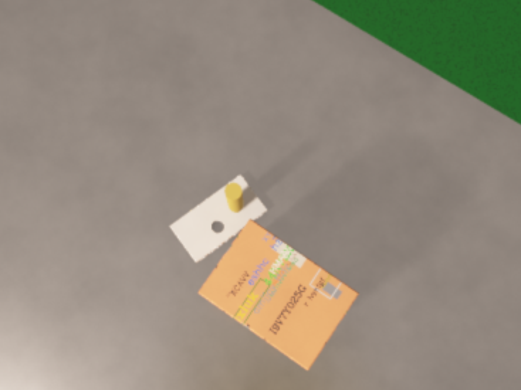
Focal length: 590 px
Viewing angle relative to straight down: 10 degrees
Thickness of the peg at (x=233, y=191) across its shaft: 13 mm
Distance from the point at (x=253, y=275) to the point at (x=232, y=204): 104 mm
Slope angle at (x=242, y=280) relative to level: 0 degrees
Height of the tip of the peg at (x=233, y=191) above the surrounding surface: 66 mm
